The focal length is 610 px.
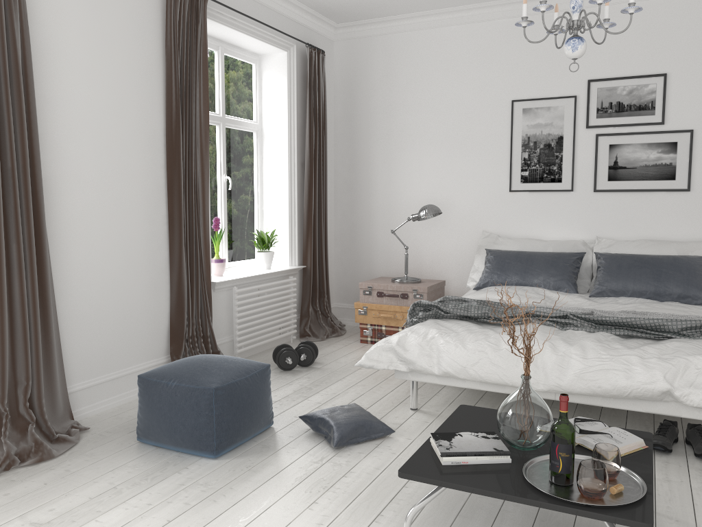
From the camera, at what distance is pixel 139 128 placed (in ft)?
12.7

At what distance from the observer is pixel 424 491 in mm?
2666

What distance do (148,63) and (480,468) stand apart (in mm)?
3207

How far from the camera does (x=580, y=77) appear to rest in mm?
5165

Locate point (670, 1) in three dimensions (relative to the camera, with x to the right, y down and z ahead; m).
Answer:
(2.53, -2.08, 4.83)

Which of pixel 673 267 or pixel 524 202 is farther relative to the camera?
pixel 524 202

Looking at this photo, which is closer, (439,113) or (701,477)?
(701,477)

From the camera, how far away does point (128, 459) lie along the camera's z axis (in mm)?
2999

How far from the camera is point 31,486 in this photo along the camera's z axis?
107 inches

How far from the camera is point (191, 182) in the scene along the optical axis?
4.24m

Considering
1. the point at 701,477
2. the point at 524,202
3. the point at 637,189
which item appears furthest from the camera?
the point at 524,202

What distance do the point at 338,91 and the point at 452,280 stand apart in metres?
2.23

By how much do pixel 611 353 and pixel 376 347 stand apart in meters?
1.29

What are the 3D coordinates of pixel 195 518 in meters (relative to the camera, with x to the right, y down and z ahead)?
(-0.63, 1.02, 2.44)

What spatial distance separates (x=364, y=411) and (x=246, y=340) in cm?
192

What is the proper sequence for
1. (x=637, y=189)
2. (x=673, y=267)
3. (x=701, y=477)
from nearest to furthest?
(x=701, y=477) < (x=673, y=267) < (x=637, y=189)

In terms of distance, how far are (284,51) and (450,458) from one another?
4246mm

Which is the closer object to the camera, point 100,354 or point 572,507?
point 572,507

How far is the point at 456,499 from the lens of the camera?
2591mm

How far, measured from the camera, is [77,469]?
2882 millimetres

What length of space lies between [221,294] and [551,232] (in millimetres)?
2901

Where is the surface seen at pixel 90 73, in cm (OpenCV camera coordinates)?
(-151, -110, 353)

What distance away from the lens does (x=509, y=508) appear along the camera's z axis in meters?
2.51
